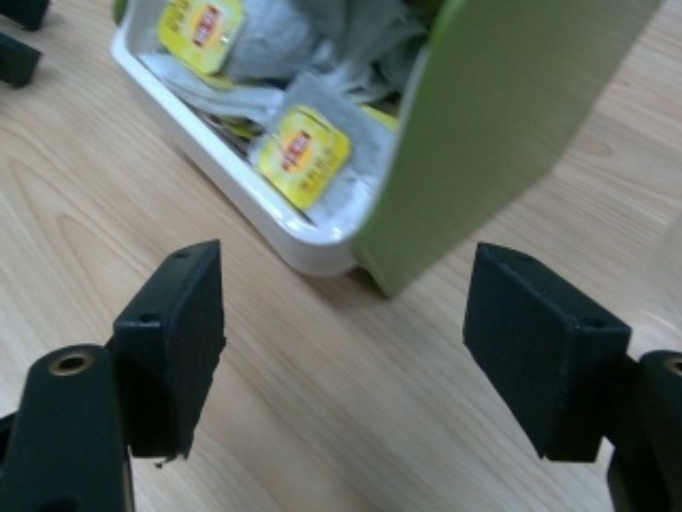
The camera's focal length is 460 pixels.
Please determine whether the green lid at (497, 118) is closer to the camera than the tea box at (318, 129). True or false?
true

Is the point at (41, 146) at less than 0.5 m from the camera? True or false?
true

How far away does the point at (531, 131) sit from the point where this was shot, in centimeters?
It's about 16.6 cm away.

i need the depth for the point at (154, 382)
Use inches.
The camera is 2.7 in from the point at (154, 382).

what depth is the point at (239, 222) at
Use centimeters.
Close to 20.5 cm.

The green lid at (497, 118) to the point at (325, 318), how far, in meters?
roughly 0.094 m

